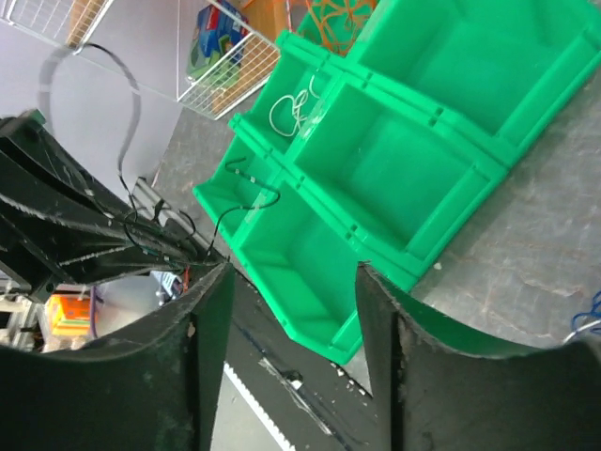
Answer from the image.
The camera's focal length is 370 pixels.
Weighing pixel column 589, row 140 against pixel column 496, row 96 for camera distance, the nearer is pixel column 589, row 140.
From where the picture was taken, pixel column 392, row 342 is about 9 centimeters away.
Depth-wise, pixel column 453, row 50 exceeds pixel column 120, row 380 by 33 centimeters.
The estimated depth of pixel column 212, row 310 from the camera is 11 centimeters.
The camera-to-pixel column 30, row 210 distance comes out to 19 centimeters.
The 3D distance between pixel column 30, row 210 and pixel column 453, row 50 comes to 40 centimeters.
